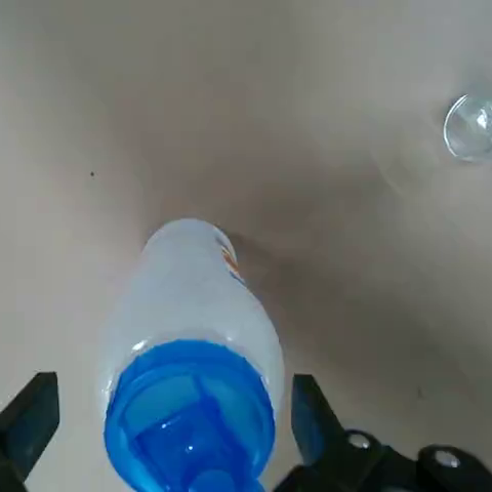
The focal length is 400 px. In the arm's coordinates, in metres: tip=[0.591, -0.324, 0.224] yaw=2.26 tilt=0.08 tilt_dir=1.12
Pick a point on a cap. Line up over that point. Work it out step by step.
Cap: at (190, 420)
Where the gripper would land: (177, 380)
Offset right in the image: about 0.005 m
Offset up in the image: about 0.010 m, after correcting for the viewing angle (in raw pixels, the point is below the landing spot)
Image right, in the arm's axes = (cos(yaw), sin(yaw)) = (cos(2.26), sin(2.26)) = (-0.636, 0.772)
Image up, in the arm's axes = (-sin(yaw), cos(yaw)) = (-0.772, -0.636)
Move = offset right * image right + offset up * image up = 0.005 * (-0.636, 0.772) + 0.010 * (-0.772, -0.636) = (-0.011, -0.003) m
New position = tip + move = (0.591, -0.324) + (-0.011, -0.003) = (0.580, -0.327) m
Length of the move = sqrt((-0.011)^2 + (-0.003)^2) = 0.011 m
Lined up to begin with (within 0.02 m)? 0.011 < 0.02, so yes
